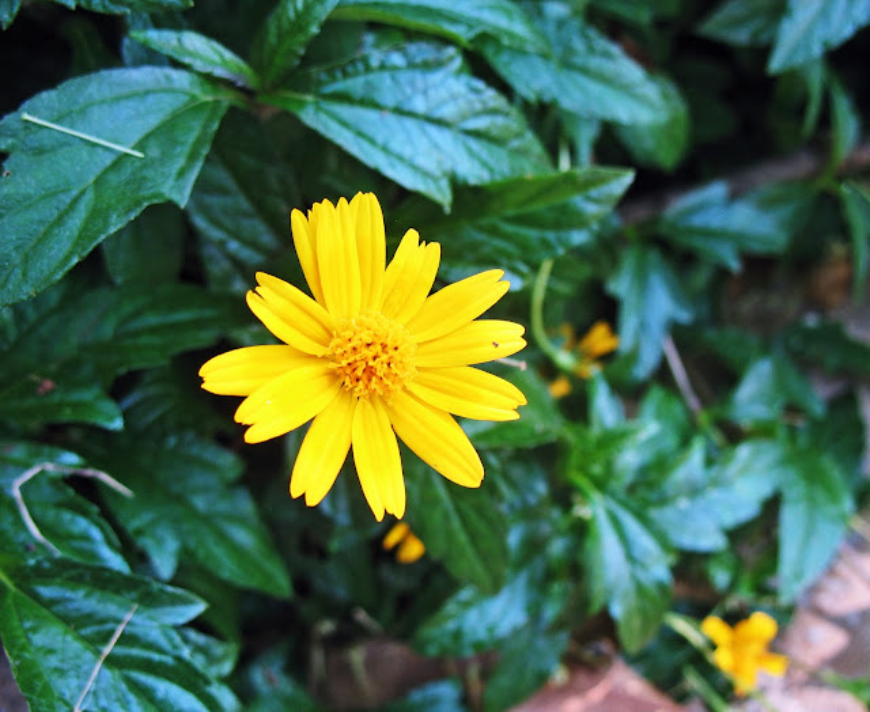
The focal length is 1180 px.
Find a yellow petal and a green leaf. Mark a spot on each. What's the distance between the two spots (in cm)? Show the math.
Yellow petal: at (378, 459), depth ≈ 10.9 cm
Green leaf: at (419, 113), depth ≈ 12.8 cm
Gap across the image ≈ 3.6 cm
Depth gap = 12.8 − 10.9 = 1.9 cm
Distance = √(gap across the image² + depth gap²) = √(3.6² + 1.9²) = 4.1 cm
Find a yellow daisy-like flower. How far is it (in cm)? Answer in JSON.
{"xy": [371, 359], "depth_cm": 11.2}
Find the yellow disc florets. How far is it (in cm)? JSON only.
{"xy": [373, 355], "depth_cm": 11.2}
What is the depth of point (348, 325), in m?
0.112
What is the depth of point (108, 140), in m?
0.116
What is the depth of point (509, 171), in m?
0.132
